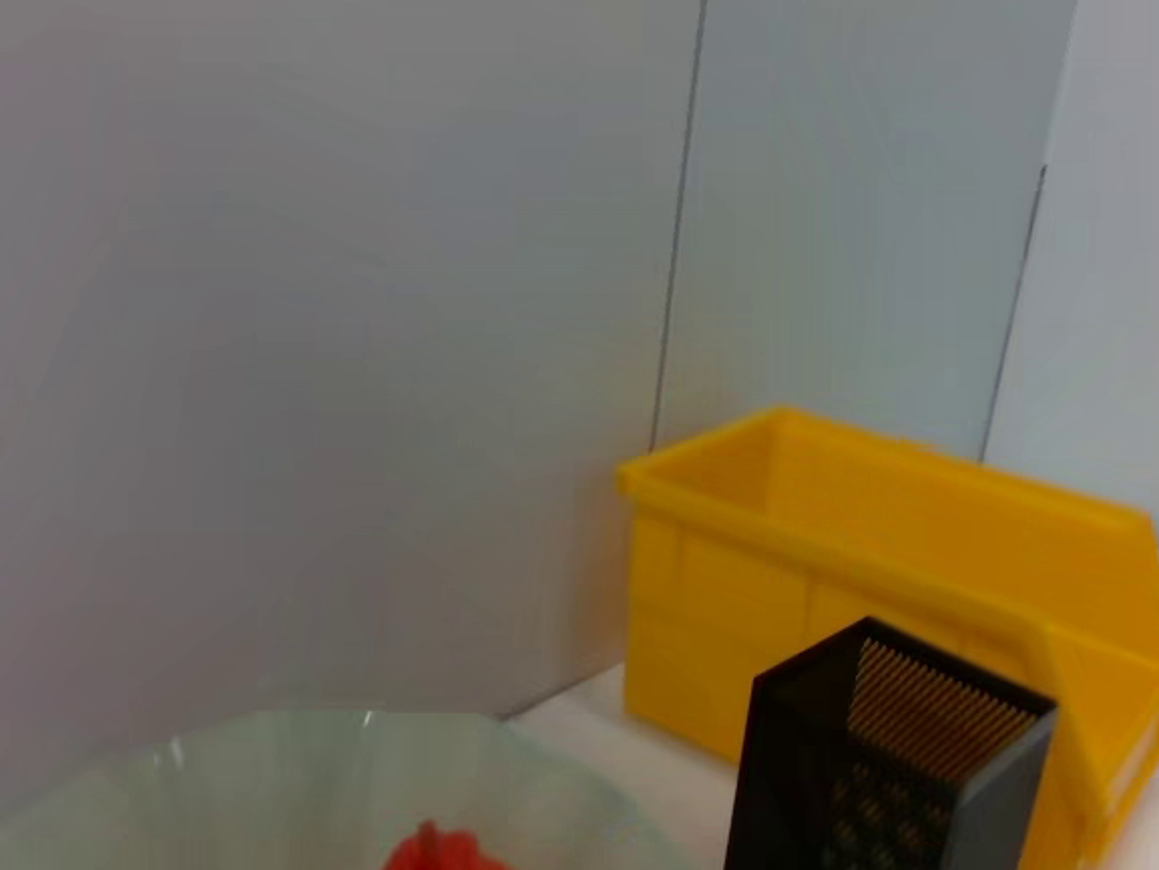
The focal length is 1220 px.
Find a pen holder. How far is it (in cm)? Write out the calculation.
Position in the image: (886, 776)
Edges: (741, 749), (1037, 794)
Apparent size = √((1037 - 741)² + (794 - 749)²) = 299 px
Physical size ≈ 9.5 cm
Distance from the camera = focal length × physical size / apparent size = 1220 × 9.5 / 299 = 38.8 cm
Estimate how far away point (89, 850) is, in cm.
37.3
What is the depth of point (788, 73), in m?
0.56
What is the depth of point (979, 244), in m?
0.78
